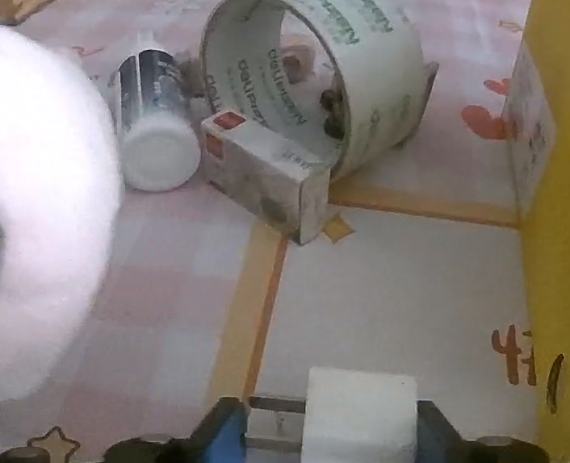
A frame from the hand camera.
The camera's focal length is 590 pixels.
Question: distance from camera to pixel <519, 459>? In millimeters, please. Number only.
Answer: 84

Question: Determine whether pixel <526, 234> or pixel <190, 400> is closer to the camera.
Answer: pixel <190, 400>

Question: Between pixel <337, 227> and pixel <366, 59>, what's closest to the camera?
Answer: pixel <366, 59>

Question: Give me the depth of pixel <400, 321>. In millimeters, please. Number only.
Answer: 196

